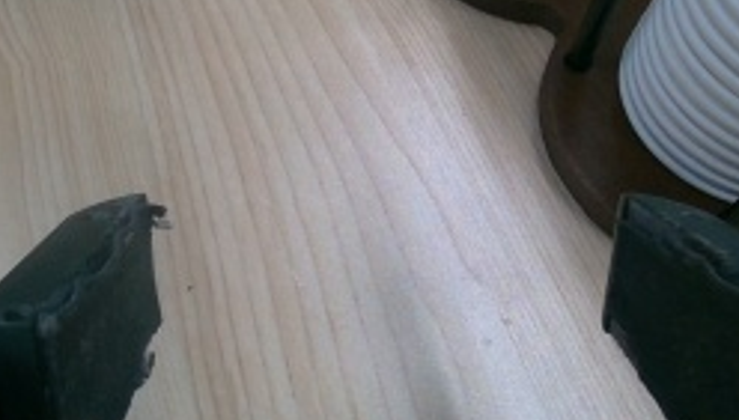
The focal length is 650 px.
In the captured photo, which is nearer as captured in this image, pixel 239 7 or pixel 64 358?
pixel 64 358

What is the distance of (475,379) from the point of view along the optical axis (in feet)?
0.562

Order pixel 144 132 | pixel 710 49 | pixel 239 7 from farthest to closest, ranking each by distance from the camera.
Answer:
pixel 239 7 > pixel 144 132 > pixel 710 49

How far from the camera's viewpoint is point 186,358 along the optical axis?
0.172 metres

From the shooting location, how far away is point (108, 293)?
0.077 m

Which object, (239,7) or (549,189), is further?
(239,7)

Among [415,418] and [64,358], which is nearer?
[64,358]

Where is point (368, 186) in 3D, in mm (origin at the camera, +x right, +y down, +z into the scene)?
(-1, -7, 196)

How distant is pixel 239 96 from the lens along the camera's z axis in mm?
210

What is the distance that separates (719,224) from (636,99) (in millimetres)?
112

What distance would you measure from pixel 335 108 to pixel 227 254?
5.9 cm

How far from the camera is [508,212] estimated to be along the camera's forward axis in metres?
0.193

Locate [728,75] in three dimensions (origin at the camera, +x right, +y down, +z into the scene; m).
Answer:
(0.083, -0.031, 0.154)

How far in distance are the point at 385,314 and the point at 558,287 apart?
0.048 metres

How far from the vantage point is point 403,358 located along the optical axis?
0.569ft

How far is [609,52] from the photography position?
20.4cm

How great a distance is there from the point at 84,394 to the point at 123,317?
1.4 cm

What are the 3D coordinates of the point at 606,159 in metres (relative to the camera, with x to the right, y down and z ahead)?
(0.067, -0.015, 0.189)

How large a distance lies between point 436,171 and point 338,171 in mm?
30

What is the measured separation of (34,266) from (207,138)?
13.3 cm

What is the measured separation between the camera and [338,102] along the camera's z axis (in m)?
0.209

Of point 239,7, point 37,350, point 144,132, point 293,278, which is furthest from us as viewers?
point 239,7

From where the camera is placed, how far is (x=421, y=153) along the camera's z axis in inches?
7.91
